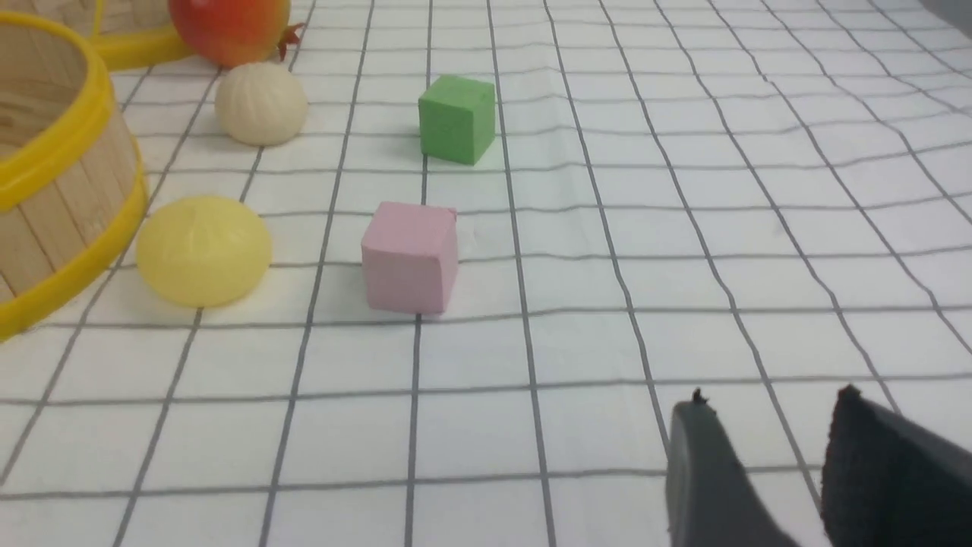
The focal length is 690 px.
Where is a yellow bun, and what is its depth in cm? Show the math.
Location: (203, 255)
Edges: (203, 196), (203, 306)
Size in pixels = 306 - 196 = 110 px
Actual size: about 4.8 cm
Depth = focal length * actual size / size in pixels = 690 * 4.8 / 110 = 30.1 cm
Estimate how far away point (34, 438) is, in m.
0.260
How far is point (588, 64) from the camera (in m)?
0.494
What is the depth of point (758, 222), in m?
0.359
